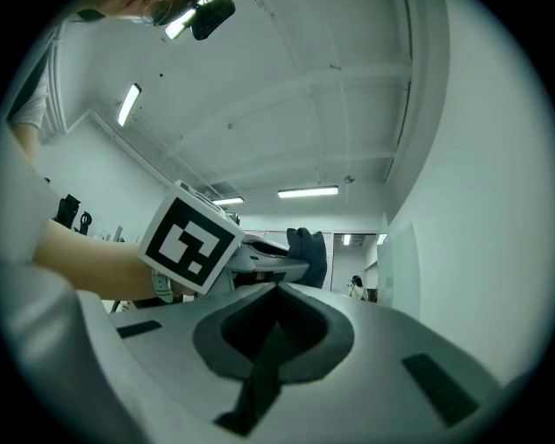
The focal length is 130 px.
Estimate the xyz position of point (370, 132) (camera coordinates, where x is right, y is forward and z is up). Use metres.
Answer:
(1.600, 1.724, 1.539)

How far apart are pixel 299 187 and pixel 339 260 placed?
319.6 centimetres

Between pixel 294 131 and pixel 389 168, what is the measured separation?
2142mm

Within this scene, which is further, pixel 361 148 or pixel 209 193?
pixel 209 193

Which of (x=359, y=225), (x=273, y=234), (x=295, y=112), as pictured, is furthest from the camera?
(x=273, y=234)

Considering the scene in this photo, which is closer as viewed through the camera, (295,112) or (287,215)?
(295,112)

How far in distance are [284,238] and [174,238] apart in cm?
291.6

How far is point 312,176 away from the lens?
9.874 feet

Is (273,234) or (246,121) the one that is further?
(273,234)

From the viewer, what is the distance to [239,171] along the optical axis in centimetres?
309.8

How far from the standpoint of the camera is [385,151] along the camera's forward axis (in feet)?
5.870

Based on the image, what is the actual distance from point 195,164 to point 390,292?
4726 mm

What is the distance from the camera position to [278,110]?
1728 millimetres

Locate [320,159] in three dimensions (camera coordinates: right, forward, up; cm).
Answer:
(82.7, 233.3, 120.5)

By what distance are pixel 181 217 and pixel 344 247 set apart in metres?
5.404

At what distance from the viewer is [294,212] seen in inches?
124.71

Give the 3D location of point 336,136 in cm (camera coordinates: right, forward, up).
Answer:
(104.4, 198.7, 151.6)

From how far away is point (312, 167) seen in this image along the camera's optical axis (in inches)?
108.24

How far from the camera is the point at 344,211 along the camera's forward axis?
268.6 cm

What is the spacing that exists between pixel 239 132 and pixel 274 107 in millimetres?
830

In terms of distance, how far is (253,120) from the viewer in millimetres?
1937

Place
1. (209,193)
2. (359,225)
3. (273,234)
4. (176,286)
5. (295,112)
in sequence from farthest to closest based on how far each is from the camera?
1. (209,193)
2. (273,234)
3. (359,225)
4. (295,112)
5. (176,286)

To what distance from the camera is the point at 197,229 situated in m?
0.085
